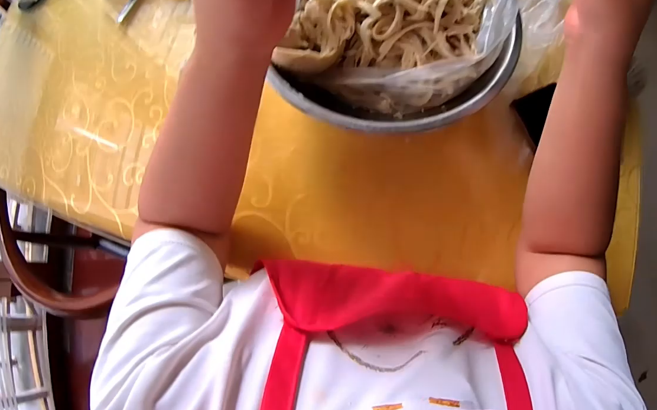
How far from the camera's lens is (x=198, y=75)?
21.0 centimetres

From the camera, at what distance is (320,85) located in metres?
0.36

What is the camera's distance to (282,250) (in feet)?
1.26

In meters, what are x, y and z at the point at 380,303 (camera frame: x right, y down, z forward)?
(0.036, 0.071, 0.254)

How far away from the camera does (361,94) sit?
34.2 cm

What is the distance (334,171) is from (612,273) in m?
0.37

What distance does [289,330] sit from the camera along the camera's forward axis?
234mm

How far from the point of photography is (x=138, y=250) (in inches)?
10.46

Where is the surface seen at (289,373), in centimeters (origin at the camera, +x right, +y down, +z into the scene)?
(-2.7, 10.3, 20.4)

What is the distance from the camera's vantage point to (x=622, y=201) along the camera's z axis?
1.163ft

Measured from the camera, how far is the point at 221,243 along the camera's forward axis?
342mm

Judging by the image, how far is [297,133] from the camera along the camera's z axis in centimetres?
39.3

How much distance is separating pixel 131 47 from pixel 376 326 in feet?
1.52

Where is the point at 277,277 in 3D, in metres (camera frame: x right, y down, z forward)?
(-0.042, 0.058, 0.284)
